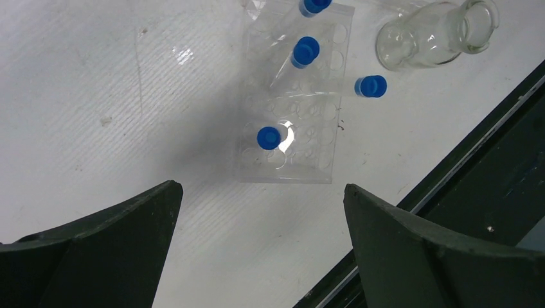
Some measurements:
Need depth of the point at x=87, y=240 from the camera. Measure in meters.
Approximately 0.075 m.
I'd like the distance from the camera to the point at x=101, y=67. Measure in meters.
Approximately 0.198 m.
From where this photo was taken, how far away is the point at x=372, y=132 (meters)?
Approximately 0.263 m.
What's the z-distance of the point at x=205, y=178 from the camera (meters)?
Approximately 0.233 m.
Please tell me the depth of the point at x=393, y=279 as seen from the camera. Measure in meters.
Approximately 0.088 m.
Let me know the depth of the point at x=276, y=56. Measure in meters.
Approximately 0.227 m.
